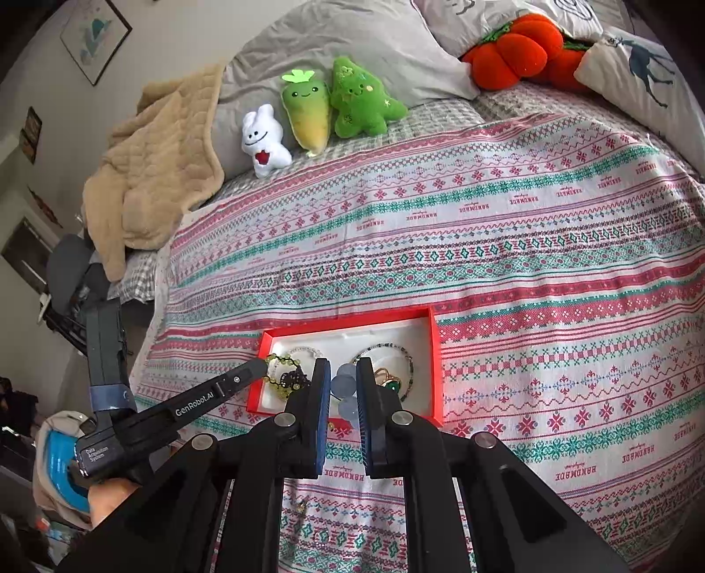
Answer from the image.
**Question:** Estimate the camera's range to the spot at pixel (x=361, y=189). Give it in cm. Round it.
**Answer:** 39 centimeters.

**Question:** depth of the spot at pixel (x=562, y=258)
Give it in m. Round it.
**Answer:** The depth is 0.23 meters.

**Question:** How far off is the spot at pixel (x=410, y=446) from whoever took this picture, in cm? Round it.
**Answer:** Maybe 6 centimeters.

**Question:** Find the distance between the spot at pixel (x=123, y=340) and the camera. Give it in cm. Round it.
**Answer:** The camera is 13 centimeters from the spot at pixel (x=123, y=340).

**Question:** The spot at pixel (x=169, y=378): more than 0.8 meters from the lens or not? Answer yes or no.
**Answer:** No

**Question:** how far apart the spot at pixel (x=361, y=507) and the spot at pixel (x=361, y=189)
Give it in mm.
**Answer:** They're about 412 millimeters apart.

